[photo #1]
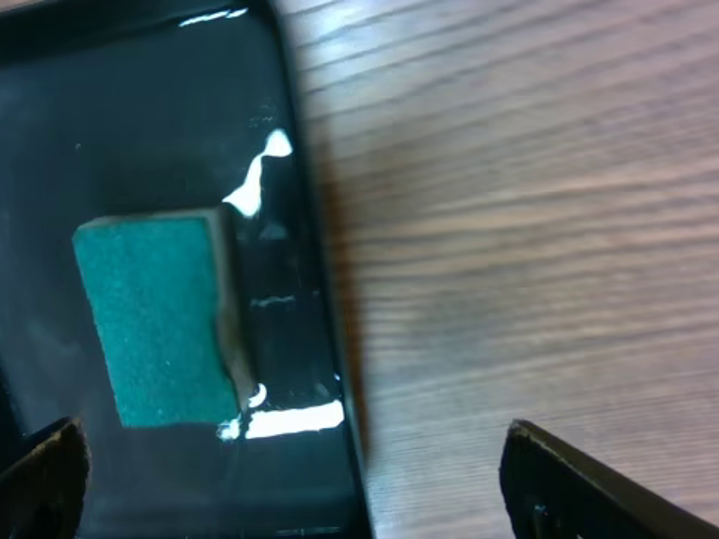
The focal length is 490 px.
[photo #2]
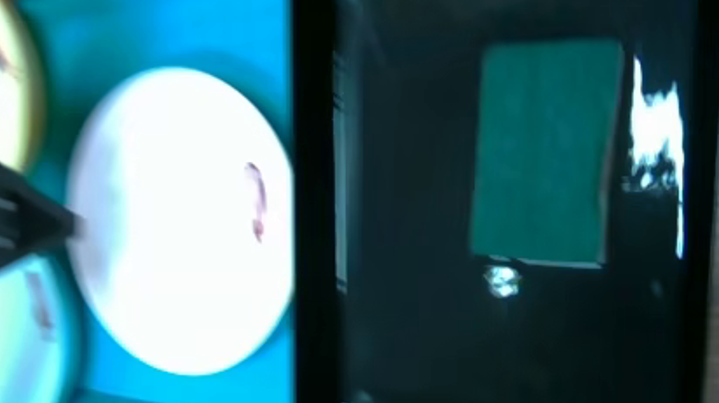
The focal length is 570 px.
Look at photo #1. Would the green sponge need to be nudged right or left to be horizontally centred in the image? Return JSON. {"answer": "right"}
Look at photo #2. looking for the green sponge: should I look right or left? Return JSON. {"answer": "right"}
